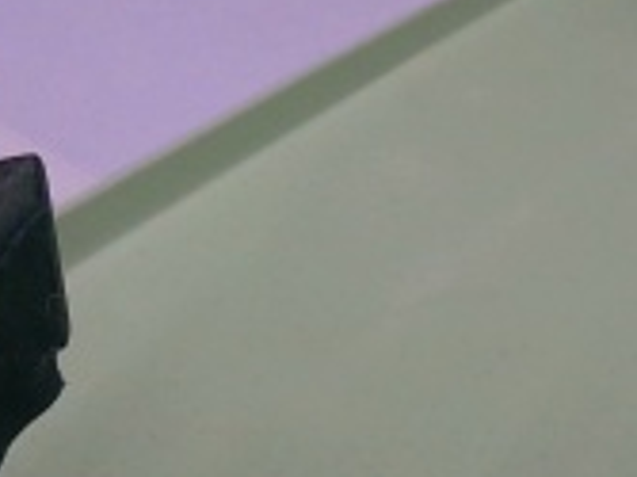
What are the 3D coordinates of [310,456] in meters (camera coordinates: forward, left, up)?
(0.165, 0.001, -0.043)

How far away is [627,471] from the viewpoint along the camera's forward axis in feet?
0.542

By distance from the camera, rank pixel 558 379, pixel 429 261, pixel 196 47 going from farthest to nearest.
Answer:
pixel 196 47, pixel 429 261, pixel 558 379

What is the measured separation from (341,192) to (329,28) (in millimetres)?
107

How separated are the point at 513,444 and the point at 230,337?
0.066 metres

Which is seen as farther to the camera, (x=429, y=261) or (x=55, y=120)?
(x=55, y=120)

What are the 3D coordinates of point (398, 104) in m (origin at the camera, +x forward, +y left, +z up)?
(0.268, -0.026, 0.043)

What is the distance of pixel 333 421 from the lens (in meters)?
0.172

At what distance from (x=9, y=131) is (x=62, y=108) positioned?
19 millimetres

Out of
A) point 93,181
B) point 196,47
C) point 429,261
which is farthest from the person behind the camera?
point 196,47

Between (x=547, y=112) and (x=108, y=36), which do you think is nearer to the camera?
(x=547, y=112)

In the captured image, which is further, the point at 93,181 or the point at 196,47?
the point at 196,47

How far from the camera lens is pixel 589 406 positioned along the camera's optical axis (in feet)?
0.583

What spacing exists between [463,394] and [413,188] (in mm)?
73

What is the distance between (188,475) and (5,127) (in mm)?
139

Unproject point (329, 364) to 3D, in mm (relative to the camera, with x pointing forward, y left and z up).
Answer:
(184, -3, -28)

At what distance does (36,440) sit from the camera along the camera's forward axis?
16.5cm

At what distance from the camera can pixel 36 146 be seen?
24.6 centimetres

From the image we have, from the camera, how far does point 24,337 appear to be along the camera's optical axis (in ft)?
0.273

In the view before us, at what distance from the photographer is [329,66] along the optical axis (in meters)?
0.262

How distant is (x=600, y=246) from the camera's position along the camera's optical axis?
219 millimetres

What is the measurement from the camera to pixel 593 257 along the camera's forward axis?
0.706 feet

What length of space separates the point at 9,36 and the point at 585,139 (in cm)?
20.0
